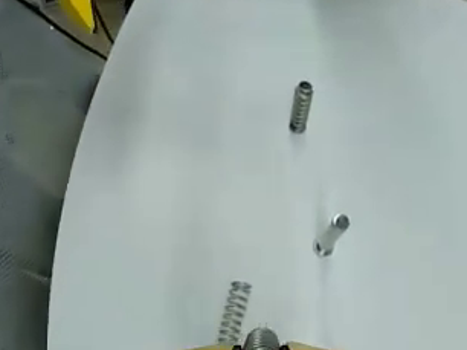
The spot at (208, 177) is 0.00 meters above the table.
